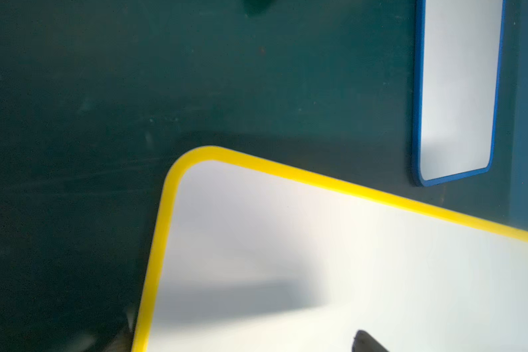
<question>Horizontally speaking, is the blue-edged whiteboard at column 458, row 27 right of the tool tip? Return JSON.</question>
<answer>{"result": true}</answer>
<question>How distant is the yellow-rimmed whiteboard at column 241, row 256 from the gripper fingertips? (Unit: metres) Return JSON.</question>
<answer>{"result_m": 0.033}</answer>
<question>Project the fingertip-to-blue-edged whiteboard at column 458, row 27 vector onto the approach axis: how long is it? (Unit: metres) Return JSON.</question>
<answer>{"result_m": 0.198}</answer>
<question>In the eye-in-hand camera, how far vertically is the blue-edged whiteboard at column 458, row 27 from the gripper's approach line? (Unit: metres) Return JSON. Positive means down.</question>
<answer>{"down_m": -0.131}</answer>
